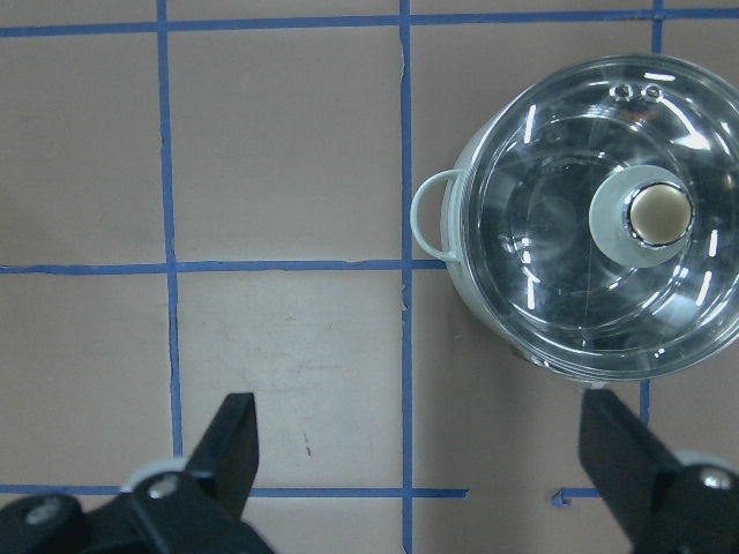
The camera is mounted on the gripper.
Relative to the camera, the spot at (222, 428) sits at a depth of 12.2 centimeters.
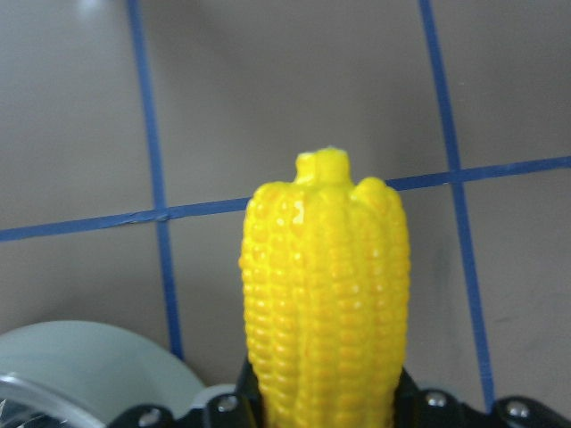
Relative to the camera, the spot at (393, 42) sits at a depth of 33.5 centimeters.
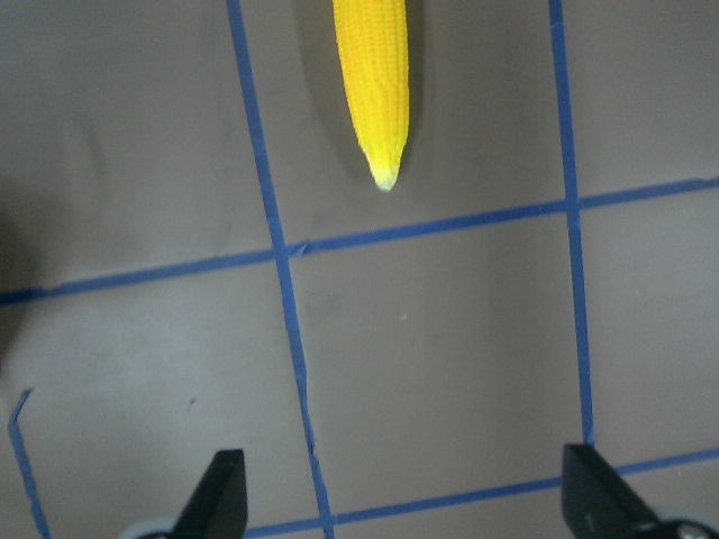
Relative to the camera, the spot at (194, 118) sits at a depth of 39.1 centimeters.
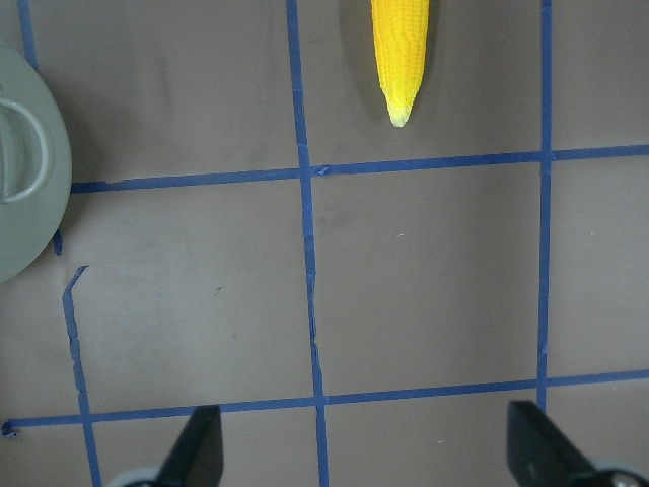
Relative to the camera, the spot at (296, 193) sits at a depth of 45.6 centimeters.
